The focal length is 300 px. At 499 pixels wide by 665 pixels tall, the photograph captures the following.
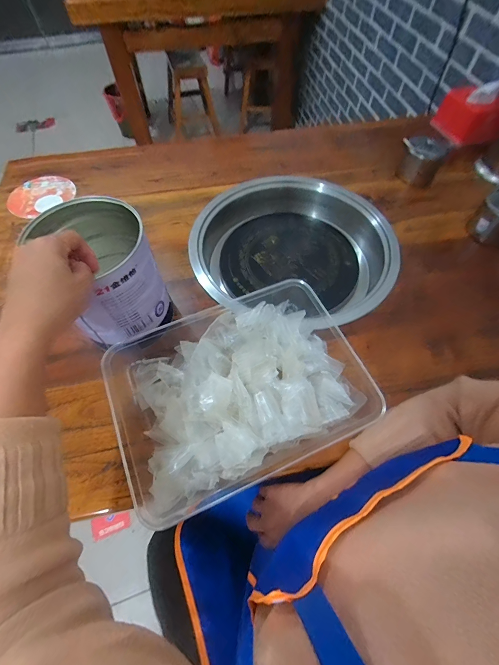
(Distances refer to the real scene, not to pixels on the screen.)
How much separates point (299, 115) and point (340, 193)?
1857 millimetres

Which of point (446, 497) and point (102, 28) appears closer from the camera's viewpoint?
point (446, 497)

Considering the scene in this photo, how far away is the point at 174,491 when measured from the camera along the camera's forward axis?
0.35 metres

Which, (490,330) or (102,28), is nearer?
(490,330)

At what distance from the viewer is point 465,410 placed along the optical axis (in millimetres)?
322

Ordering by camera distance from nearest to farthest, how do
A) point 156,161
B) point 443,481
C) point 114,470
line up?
point 443,481, point 114,470, point 156,161

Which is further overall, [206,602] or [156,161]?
[156,161]

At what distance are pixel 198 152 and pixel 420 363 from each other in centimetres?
68.7

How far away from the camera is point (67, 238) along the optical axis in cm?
29.3

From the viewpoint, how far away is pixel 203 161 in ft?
2.34

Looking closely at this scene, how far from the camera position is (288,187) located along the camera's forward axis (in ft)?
2.21

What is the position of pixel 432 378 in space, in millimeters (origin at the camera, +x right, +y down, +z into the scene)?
(271, 68, 444)

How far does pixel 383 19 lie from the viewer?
1.13m

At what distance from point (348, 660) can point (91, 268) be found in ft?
1.21

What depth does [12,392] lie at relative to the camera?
0.22 m

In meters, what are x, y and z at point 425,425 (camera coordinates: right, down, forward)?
(0.201, 0.106, 0.342)

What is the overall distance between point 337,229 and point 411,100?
84.7 cm

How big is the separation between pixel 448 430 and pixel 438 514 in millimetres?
154

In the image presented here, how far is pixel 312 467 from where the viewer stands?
387mm

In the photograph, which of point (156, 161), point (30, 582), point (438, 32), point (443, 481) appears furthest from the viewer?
point (438, 32)

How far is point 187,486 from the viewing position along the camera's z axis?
34.0 centimetres

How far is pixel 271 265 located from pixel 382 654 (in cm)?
55.0

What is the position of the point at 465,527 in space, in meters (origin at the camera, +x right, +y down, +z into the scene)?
(0.130, 0.117, 0.179)
